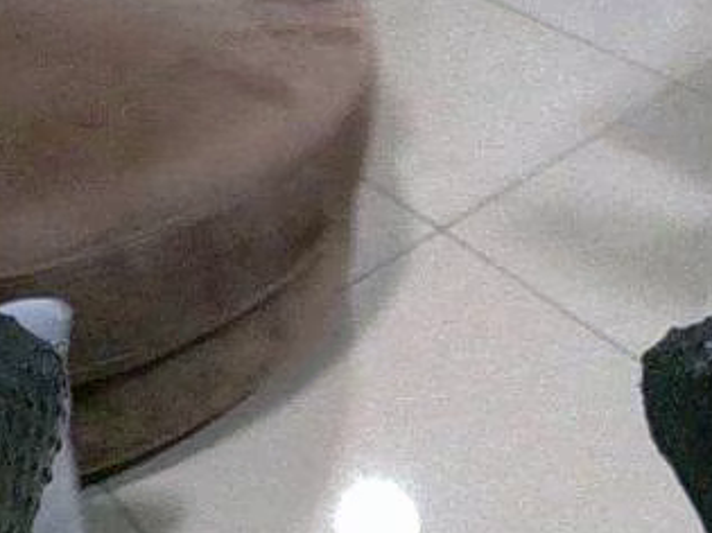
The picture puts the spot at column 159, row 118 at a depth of 73 cm.
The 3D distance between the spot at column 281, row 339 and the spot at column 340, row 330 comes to 17 cm.
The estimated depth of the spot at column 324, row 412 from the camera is 97 cm.
